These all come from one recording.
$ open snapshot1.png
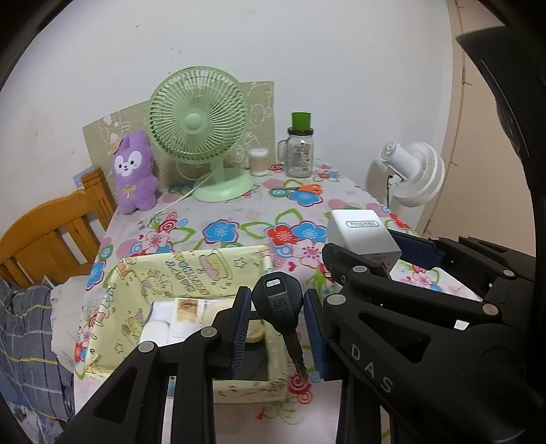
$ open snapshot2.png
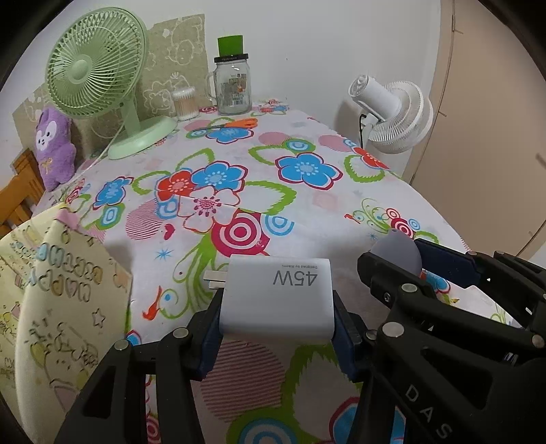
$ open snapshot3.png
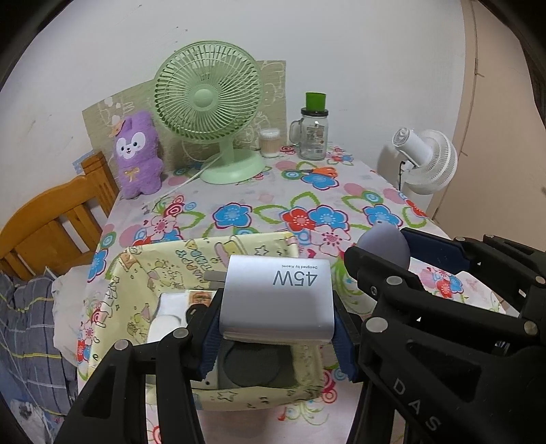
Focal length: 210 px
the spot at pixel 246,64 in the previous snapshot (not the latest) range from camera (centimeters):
31.9
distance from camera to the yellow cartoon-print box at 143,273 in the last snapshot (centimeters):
21.4
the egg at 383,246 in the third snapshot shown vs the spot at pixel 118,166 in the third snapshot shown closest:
egg at 383,246 in the third snapshot shown
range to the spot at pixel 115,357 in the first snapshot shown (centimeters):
15.2
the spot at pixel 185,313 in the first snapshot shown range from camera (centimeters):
24.0
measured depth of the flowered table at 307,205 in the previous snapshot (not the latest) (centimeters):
20.8
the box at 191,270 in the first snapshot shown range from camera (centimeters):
23.8
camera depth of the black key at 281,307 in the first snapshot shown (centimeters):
11.8
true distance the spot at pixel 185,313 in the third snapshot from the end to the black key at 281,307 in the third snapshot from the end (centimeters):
17.9
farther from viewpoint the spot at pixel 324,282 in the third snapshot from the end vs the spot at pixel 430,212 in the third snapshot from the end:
spot at pixel 430,212 in the third snapshot from the end
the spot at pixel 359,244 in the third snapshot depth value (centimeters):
12.1
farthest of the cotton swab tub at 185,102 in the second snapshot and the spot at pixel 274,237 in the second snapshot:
cotton swab tub at 185,102 in the second snapshot
